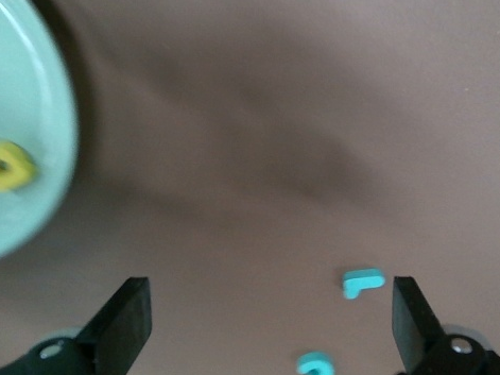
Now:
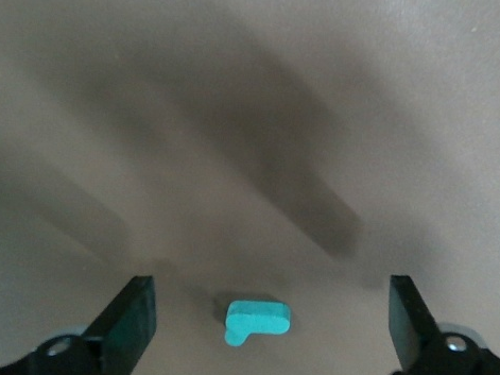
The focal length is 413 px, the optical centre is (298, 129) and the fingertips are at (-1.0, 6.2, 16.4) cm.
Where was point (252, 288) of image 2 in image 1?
[356, 262]
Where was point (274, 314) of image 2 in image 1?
[373, 275]
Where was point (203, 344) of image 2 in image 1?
[330, 301]
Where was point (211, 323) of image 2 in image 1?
[333, 288]
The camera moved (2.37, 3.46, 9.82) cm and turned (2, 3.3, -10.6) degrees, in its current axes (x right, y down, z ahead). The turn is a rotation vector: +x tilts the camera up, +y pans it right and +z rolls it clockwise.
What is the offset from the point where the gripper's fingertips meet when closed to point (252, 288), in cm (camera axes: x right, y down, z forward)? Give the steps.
Same point in image 1: (356, 262)
Lens distortion: small
Without the rotation = (356, 262) rotated by (-2, -3.3, 10.6) degrees = (306, 284)
Disparity in x = 306 - 252 = 54 px
Pixels from centre = 306 - 298 = 8 px
Depth = (focal length * move right - pixels from centre * move ahead) / disparity = (413 * 2.37 - 8 * 9.82) / 54 = (978.81 - 78.56) / 54 = 900.25 / 54 = 16.7 cm
Right of the camera = (x - centre x) * depth / focal length = (252 - 298) * 16.7 / 413 = -1.9 cm
Down from the camera = (y - centre y) * depth / focal length = (288 - 129) * 16.7 / 413 = 6.4 cm
From the fingertips = (right, down, depth) - fingertips = (-1.9, 6.4, 16.7) - (-1.0, 6.2, 16.4) = (-0.9, 0.2, 0.3) cm
Would closing now pinch that exact spot? yes
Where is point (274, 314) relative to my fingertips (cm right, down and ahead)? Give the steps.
Same point in image 1: (373, 275)
Lens distortion: small
Without the rotation = (373, 275) rotated by (-2, -3.3, 10.6) degrees = (320, 300)
Disparity in x = 320 - 274 = 46 px
Pixels from centre = 320 - 298 = 22 px
Depth = (focal length * move right - pixels from centre * move ahead) / disparity = (413 * 2.37 - 22 * 9.82) / 46 = (978.81 - 216.04) / 46 = 762.77 / 46 = 16.6 cm
Right of the camera = (x - centre x) * depth / focal length = (274 - 298) * 16.6 / 413 = -1.0 cm
Down from the camera = (y - centre y) * depth / focal length = (314 - 129) * 16.6 / 413 = 7.4 cm
From the fingertips = (right, down, depth) - fingertips = (-1.0, 7.4, 16.6) - (-1.0, 6.2, 16.4) = (0.0, 1.2, 0.2) cm
Would closing now pinch that exact spot? maybe
